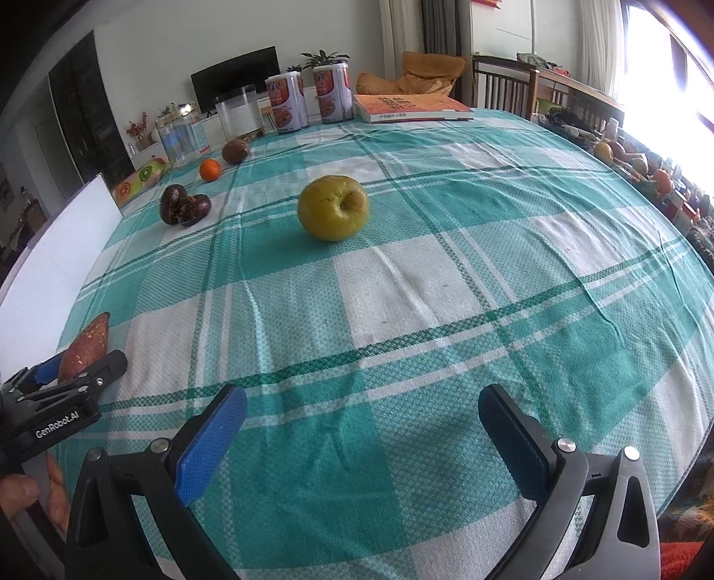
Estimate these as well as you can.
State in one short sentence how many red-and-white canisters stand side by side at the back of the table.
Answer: There are two canisters.
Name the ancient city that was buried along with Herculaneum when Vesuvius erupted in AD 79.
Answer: Pompeii
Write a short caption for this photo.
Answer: Gripper over a fruit-strewn dining table
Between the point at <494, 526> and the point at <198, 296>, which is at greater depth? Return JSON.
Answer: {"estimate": "point at <198, 296>"}
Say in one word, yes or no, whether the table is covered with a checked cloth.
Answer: Yes
